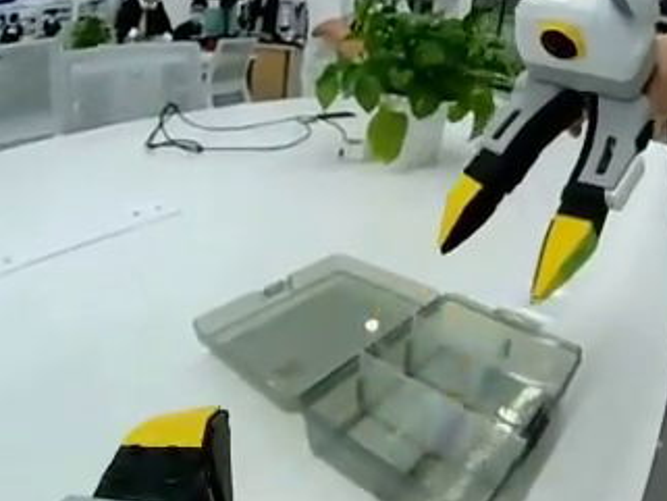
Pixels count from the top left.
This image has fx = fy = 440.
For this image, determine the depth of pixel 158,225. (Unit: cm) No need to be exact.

About 51 centimeters.

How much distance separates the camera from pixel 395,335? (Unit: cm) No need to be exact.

About 29 centimeters.

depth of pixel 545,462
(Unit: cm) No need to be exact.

About 23 centimeters.

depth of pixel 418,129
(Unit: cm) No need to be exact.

About 72 centimeters.

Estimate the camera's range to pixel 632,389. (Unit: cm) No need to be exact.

About 27 centimeters.

